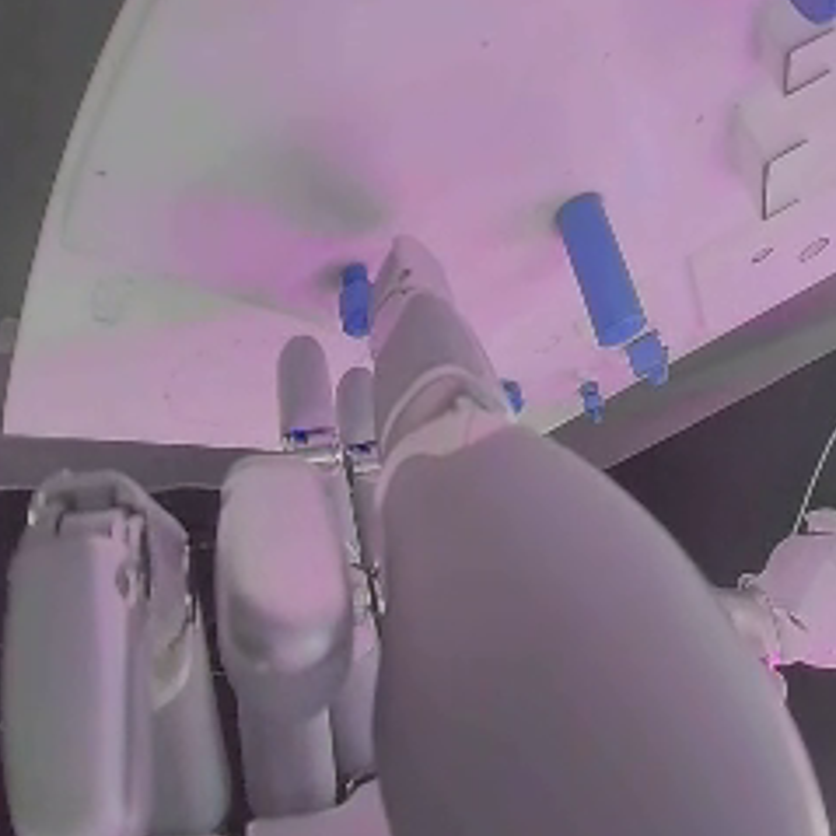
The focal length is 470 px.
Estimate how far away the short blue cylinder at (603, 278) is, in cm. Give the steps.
Actual size ≈ 4.3 cm
Edge pixels: (574, 197), (626, 341)
Apparent size = √((626 - 574)² + (341 - 197)²) = 153 px
Depth = focal length × actual size / apparent size = 470 × 4.3 / 153 = 13.2 cm
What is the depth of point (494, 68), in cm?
10.1
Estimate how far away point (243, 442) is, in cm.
23.6
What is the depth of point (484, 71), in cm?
10.1
